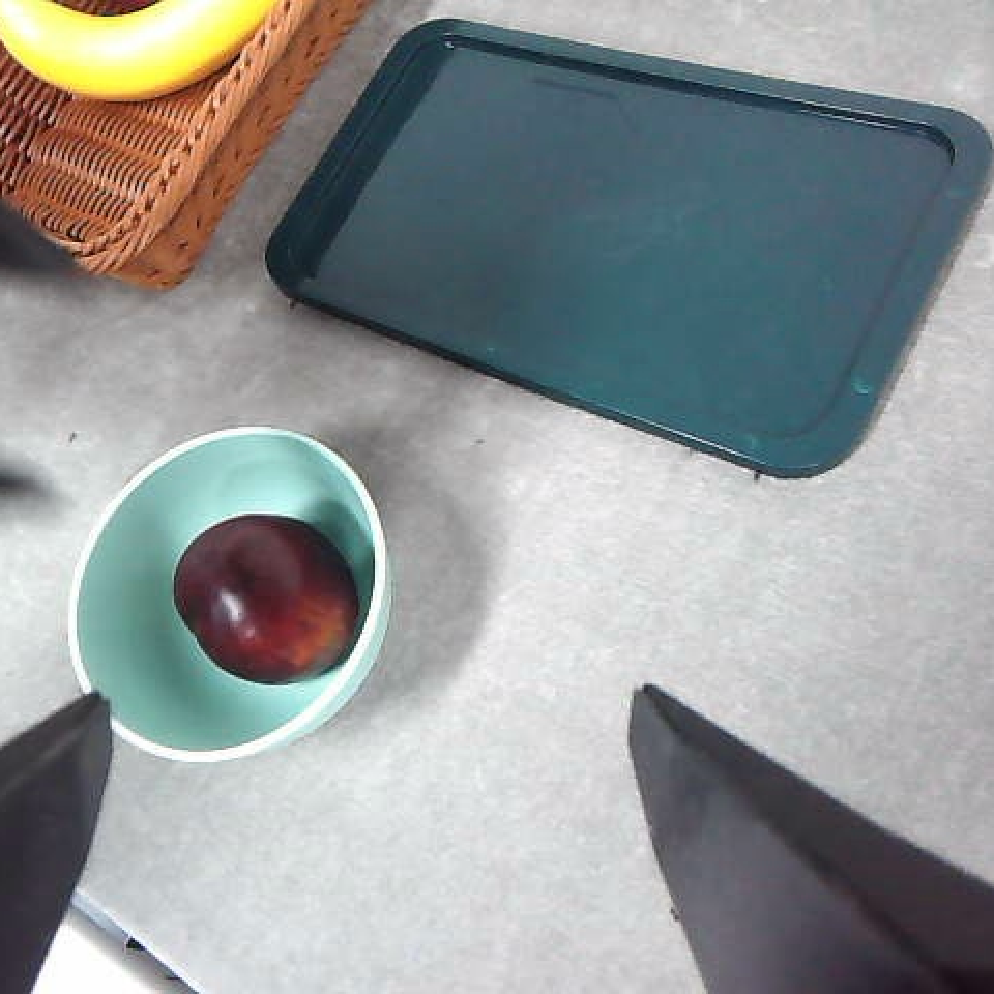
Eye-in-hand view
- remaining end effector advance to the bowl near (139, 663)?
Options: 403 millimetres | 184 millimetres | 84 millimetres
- 184 millimetres
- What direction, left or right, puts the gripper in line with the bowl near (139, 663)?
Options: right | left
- left
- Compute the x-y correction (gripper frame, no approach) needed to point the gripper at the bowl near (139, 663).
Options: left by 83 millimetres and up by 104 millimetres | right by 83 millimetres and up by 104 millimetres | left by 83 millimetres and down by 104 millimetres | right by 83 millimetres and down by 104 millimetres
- left by 83 millimetres and down by 104 millimetres
